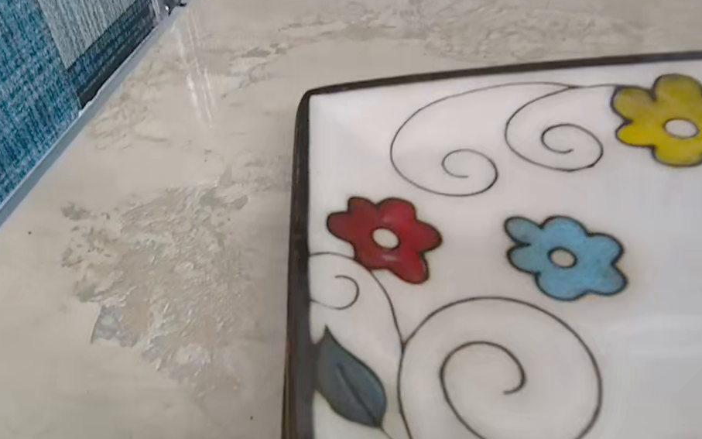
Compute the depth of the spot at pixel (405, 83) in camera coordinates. Roughly 248 mm.
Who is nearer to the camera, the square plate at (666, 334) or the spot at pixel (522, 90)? The square plate at (666, 334).
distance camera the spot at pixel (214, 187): Roughly 261 mm.
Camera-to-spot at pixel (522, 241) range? Roughly 191 mm.
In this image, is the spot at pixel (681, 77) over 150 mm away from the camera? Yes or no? Yes.
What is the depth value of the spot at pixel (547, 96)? Roughly 244 mm.
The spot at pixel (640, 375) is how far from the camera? Roughly 159 mm.
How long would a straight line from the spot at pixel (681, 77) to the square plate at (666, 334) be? Roughly 128 mm.
